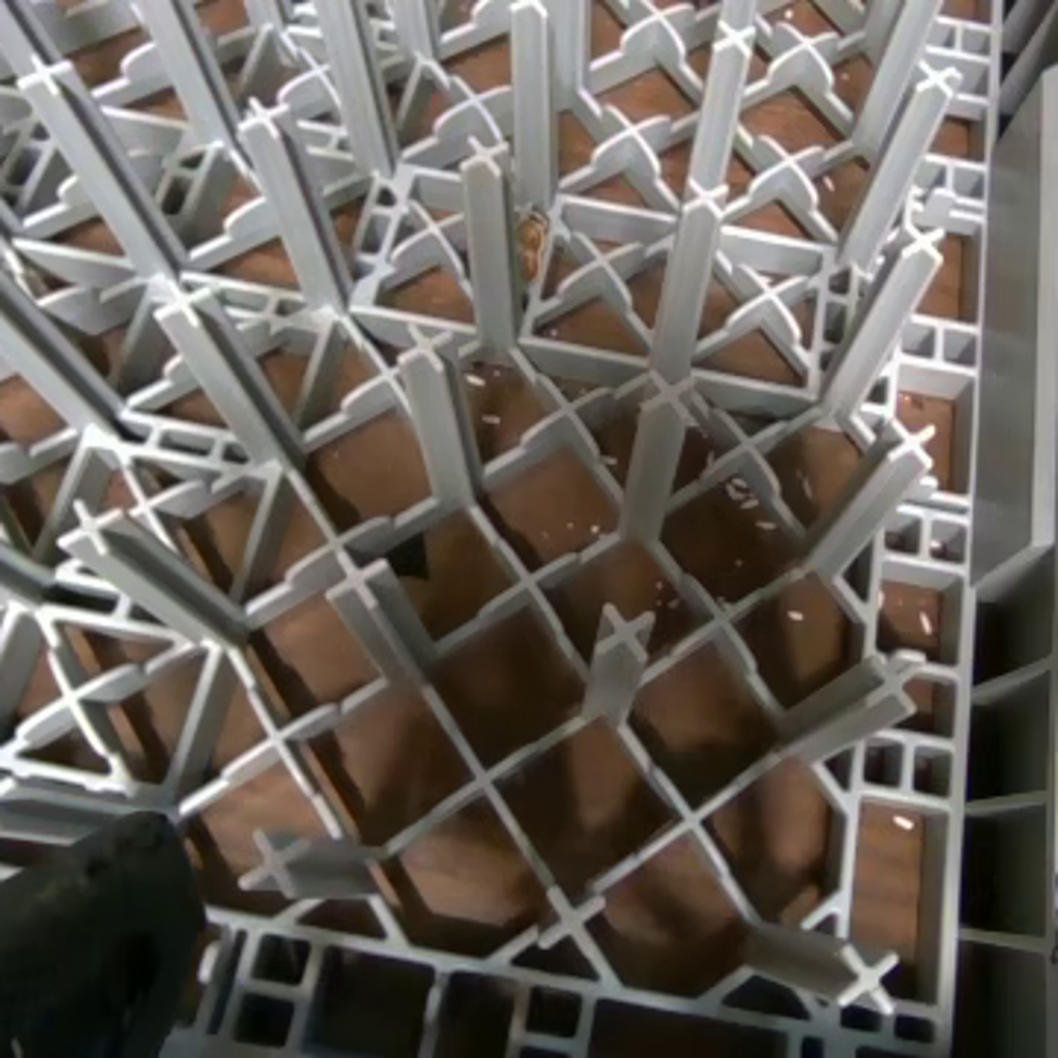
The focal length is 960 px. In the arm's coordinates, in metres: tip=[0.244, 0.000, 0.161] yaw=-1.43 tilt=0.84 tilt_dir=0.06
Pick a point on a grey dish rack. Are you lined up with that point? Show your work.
Grey dish rack: pixel (1047, 700)
Going straight down, the gripper lands at: (571, 894)
Offset right in the image ≈ 0.110 m
Offset up in the image ≈ 0.042 m
Image right, in the arm's axes = (cos(yaw), sin(yaw)) = (cos(-1.43), sin(-1.43)) = (0.140, -0.990)
Image up, in the arm's axes = (-sin(yaw), cos(yaw)) = (0.990, 0.140)
Move = offset right * image right + offset up * image up = 0.110 * (0.140, -0.990) + 0.042 * (0.990, 0.140) = (0.057, -0.103) m
New position = tip + move = (0.244, 0.000) + (0.057, -0.103) = (0.301, -0.103) m
Length of the move = sqrt(0.057^2 + (-0.103)^2) = 0.118 m
Lined up (within 0.02 m)? 0.118 >= 0.02, so no
